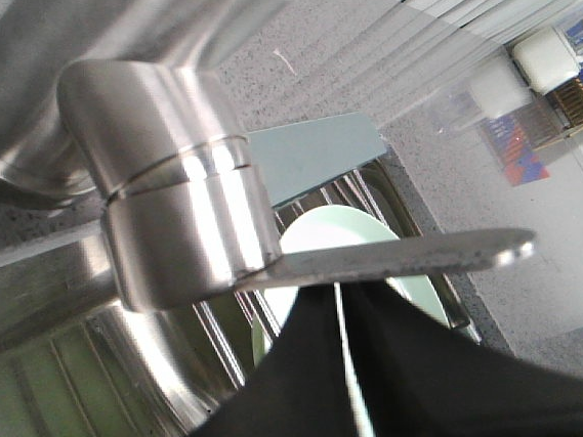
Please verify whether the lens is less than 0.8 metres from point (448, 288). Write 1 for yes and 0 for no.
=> 1
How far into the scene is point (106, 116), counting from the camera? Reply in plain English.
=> The camera is separated from point (106, 116) by 0.112 metres.
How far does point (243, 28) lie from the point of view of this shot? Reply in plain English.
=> From the viewpoint of this photo, point (243, 28) is 0.112 metres away.
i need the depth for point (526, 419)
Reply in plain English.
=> From where the picture was taken, point (526, 419) is about 0.058 metres away.
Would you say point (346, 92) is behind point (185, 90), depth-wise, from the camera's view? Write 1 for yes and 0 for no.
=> 1
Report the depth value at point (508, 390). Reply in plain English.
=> Point (508, 390) has a depth from the camera of 0.064 metres.
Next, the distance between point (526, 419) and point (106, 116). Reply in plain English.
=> From point (526, 419) to point (106, 116) it is 0.097 metres.
